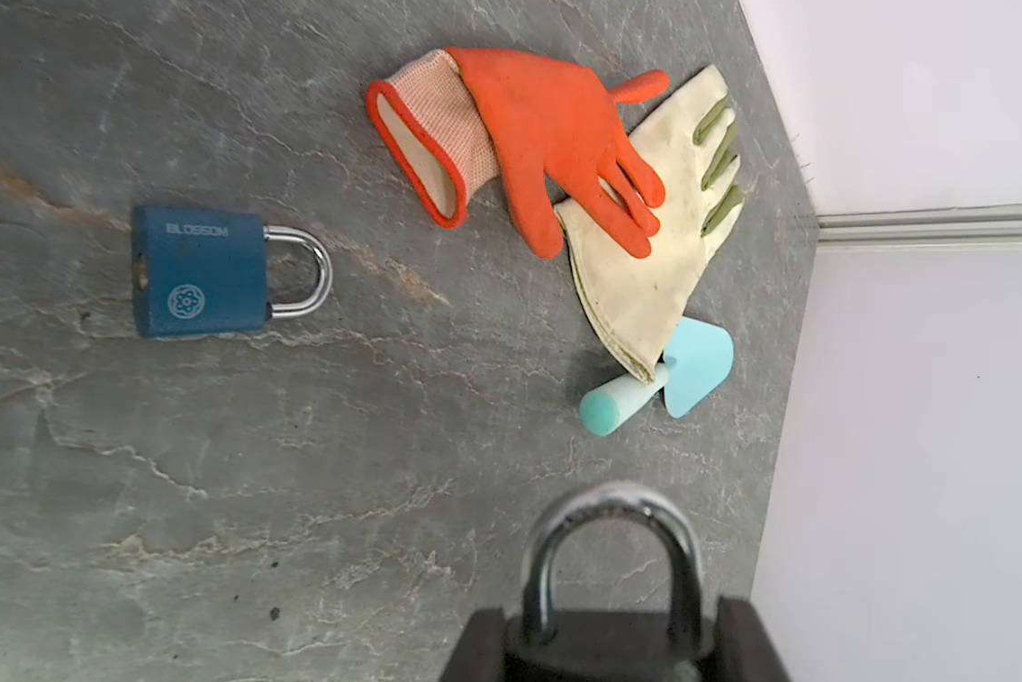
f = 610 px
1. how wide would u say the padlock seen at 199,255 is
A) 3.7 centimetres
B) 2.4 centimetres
A) 3.7 centimetres
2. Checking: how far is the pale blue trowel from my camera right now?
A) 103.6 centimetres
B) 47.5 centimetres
B) 47.5 centimetres
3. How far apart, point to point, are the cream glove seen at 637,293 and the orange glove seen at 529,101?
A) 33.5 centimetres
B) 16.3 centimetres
B) 16.3 centimetres
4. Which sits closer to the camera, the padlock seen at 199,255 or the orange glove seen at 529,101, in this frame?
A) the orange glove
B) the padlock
B) the padlock
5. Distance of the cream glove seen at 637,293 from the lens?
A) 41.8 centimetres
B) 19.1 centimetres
A) 41.8 centimetres
